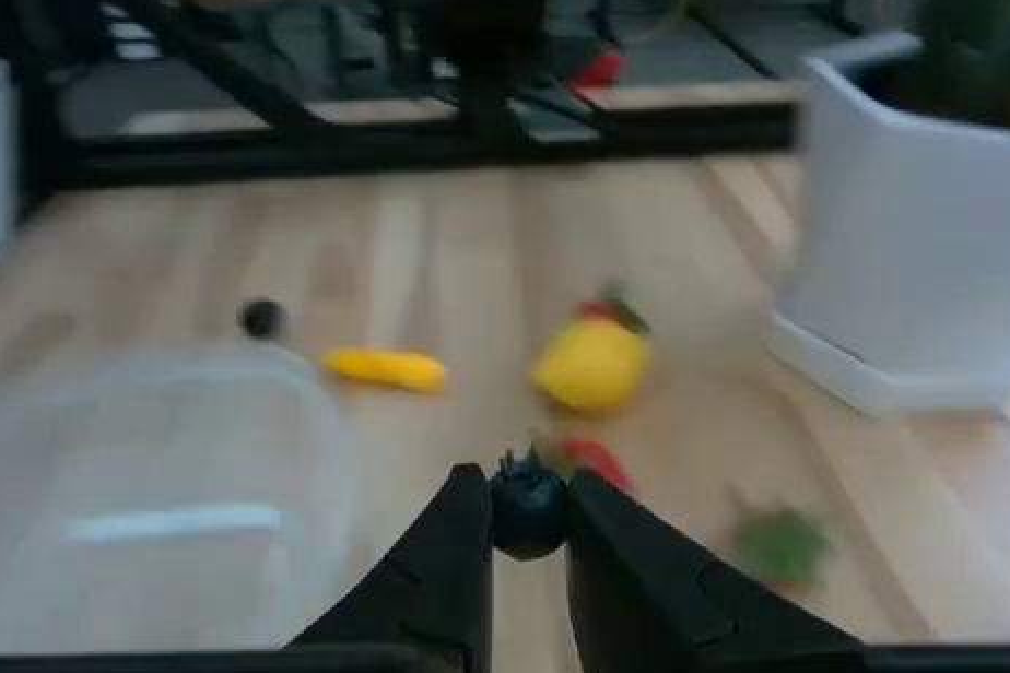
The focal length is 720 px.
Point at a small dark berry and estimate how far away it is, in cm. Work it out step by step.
Position in the image: (530, 514)
Endpoints: (529, 453), (529, 560)
Span in pixels = 560 - 453 = 107 px
Real span ≈ 1.7 cm
Distance = focal length * real span / span in pixels = 720 * 1.7 / 107 = 11.4 cm
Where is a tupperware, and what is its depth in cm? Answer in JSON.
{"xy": [64, 532], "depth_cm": 30.4}
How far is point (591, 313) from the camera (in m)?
0.364
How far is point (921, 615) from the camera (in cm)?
25.9
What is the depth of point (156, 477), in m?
0.327
